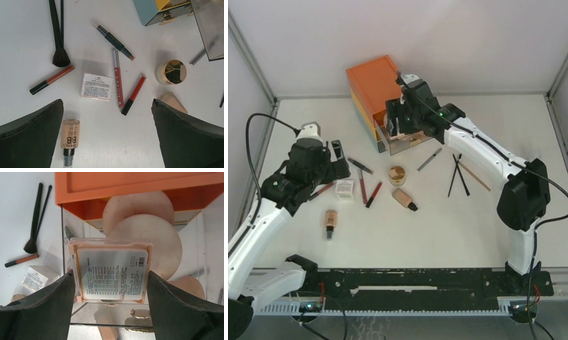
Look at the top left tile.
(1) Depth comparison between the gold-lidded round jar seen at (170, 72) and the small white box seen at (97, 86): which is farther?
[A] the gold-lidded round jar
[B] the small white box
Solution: A
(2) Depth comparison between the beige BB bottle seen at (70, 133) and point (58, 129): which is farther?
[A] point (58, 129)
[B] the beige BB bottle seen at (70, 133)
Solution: B
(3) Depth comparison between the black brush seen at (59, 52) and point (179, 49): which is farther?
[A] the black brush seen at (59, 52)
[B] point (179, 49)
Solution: B
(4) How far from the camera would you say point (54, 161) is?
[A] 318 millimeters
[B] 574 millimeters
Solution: A
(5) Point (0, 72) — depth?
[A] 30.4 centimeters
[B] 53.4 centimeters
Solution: A
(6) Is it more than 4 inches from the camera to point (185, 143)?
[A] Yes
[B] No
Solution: B
